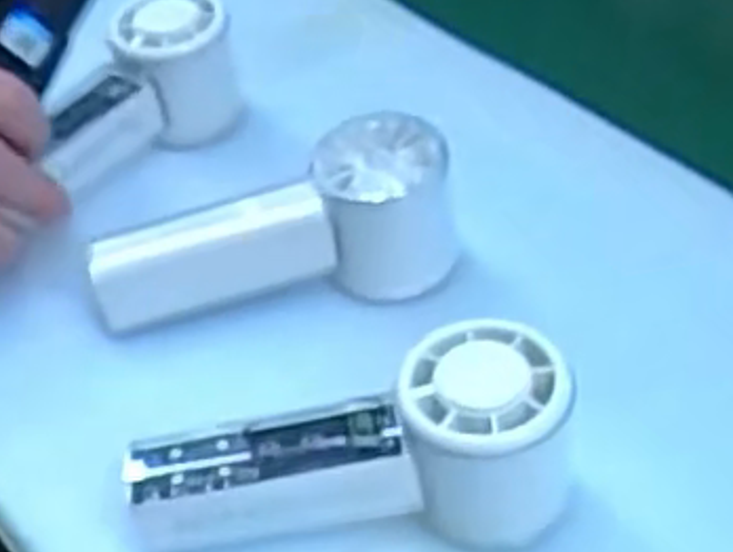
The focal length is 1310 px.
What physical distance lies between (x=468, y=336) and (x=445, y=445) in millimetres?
43

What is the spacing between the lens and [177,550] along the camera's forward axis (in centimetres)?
45.0

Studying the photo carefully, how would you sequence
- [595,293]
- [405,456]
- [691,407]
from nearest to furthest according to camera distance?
[405,456] < [691,407] < [595,293]

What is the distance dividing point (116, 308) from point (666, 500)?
222 millimetres

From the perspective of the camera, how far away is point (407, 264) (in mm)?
536

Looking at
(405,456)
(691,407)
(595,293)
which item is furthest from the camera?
(595,293)

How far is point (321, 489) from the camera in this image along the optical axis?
0.44 metres

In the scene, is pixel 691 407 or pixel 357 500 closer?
pixel 357 500

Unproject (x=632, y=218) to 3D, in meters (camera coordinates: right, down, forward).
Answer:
(0.119, -0.026, 0.593)

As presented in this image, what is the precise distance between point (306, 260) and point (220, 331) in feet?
0.15

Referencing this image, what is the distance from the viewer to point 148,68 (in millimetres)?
592

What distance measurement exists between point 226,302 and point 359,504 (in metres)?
0.13

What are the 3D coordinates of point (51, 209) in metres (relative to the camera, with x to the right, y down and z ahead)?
(-0.139, -0.029, 0.569)

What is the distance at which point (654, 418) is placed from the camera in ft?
1.64

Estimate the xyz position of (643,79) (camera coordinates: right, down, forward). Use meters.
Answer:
(0.239, -0.171, 1.143)

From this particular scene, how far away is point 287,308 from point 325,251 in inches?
1.18

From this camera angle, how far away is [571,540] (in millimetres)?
452

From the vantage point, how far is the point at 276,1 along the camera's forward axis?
2.535 feet

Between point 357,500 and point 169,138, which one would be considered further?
point 169,138

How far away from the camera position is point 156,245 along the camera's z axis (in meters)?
0.52

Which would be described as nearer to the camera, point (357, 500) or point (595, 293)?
point (357, 500)

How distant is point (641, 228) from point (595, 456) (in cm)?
14.1

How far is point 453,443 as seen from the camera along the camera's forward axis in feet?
1.37
